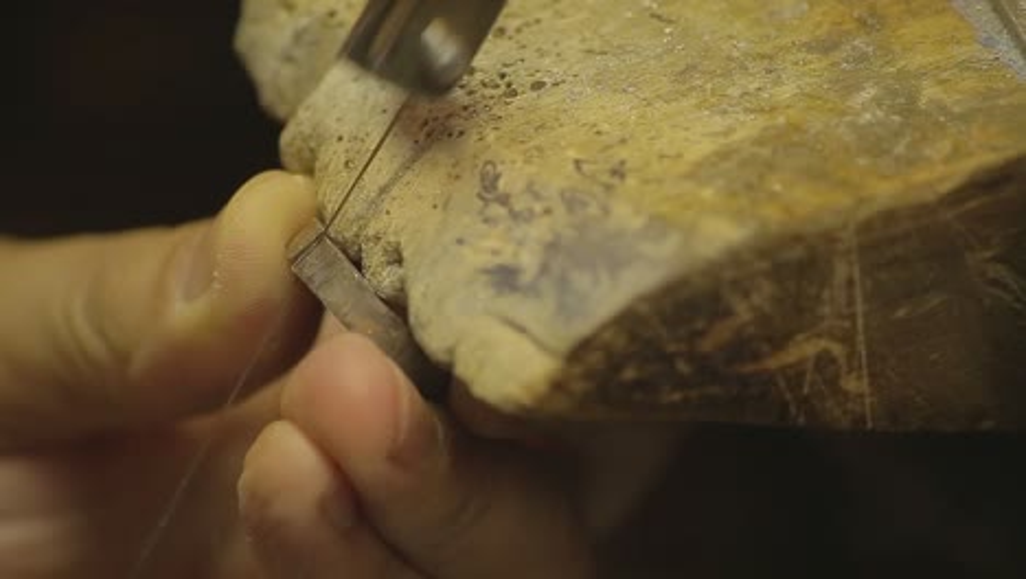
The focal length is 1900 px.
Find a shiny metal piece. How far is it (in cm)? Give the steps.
Pixel: (360, 305)
Edge pixels: (297, 235), (443, 395)
Apparent size = √((443 - 297)² + (395 - 235)²) = 217 px
True size ≈ 2.4 cm
Depth = focal length · true size / apparent size = 1900 · 2.4 / 217 = 21.0 cm
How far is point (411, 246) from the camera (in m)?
0.203
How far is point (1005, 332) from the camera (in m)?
0.202
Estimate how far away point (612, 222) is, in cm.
18.6
